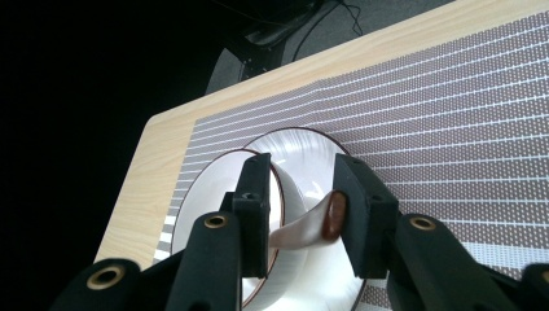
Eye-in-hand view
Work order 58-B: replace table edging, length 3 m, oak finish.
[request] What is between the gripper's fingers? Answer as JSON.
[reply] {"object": "pale handle-like piece with a brown tip", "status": "between the fingers, apparently held"}
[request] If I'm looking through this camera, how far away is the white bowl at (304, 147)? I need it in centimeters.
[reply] 24.8 centimeters
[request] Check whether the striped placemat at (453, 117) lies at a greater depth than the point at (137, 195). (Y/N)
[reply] N
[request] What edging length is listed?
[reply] 3 m
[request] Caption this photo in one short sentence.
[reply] A black gripper reaches over white, brown-rimmed dishes on a striped placemat.
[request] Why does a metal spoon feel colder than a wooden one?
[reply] Metal conducts heat away from your hand faster than wood does.
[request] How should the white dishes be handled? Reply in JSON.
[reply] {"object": "white dishes", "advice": "Grip gently and set down softly, as they may chip or break."}
